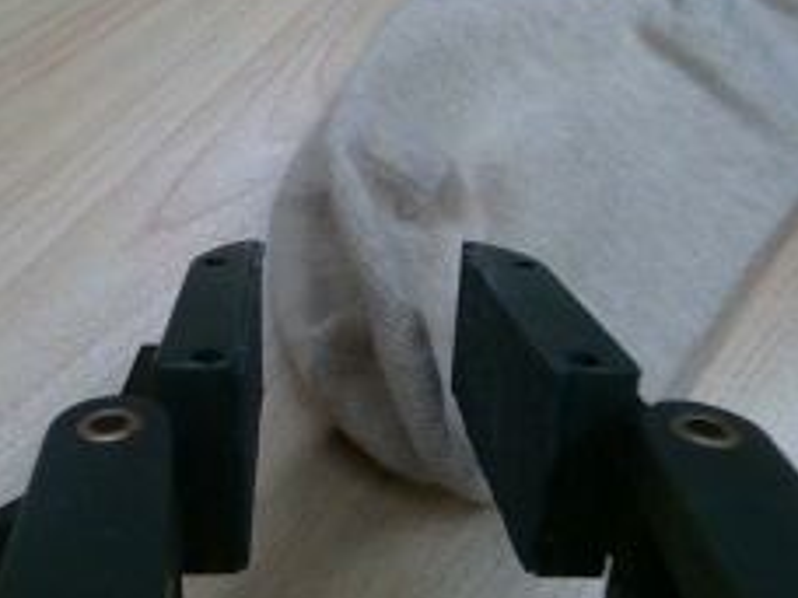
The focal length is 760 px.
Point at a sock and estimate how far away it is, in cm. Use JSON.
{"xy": [589, 117], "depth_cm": 14.1}
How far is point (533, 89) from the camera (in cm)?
13.8
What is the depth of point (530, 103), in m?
0.135
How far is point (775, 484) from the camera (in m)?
0.060
